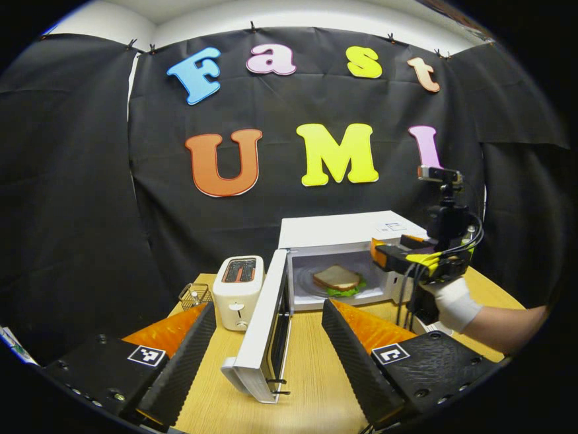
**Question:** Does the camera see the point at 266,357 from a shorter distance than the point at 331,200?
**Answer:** Yes

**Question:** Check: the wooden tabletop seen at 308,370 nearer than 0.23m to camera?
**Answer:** No

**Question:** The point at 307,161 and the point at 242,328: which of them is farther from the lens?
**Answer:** The point at 307,161

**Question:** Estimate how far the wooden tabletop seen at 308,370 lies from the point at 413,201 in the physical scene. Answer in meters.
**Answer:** About 0.83m

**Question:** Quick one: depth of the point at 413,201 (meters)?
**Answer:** About 0.82m

